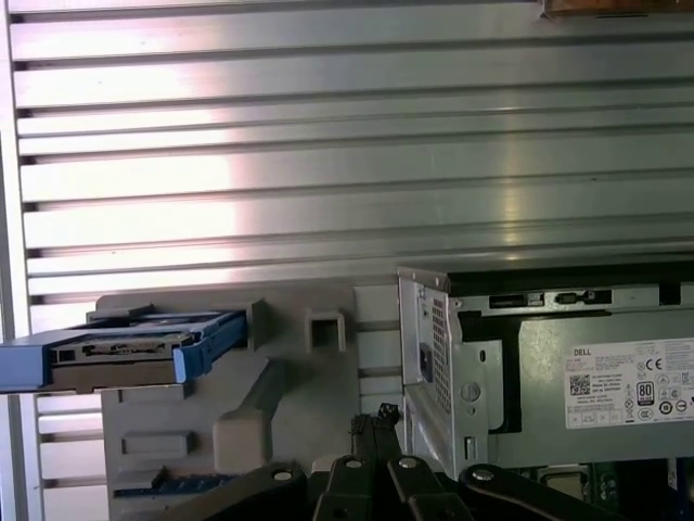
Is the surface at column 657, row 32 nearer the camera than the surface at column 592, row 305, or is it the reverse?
the surface at column 592, row 305
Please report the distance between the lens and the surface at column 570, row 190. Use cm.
37.4 cm
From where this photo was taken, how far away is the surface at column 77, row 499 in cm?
36.7 cm
